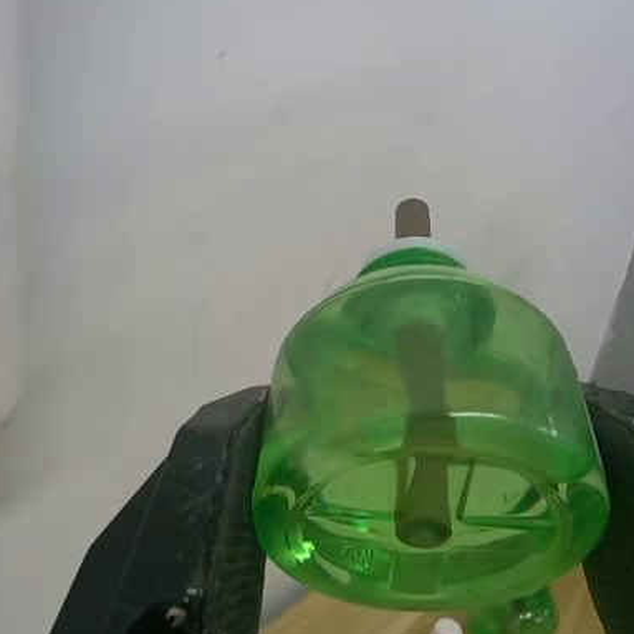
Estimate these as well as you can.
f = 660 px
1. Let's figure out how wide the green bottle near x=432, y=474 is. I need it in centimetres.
It measures about 4.8 centimetres.
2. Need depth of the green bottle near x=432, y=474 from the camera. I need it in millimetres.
It's 74 millimetres away.
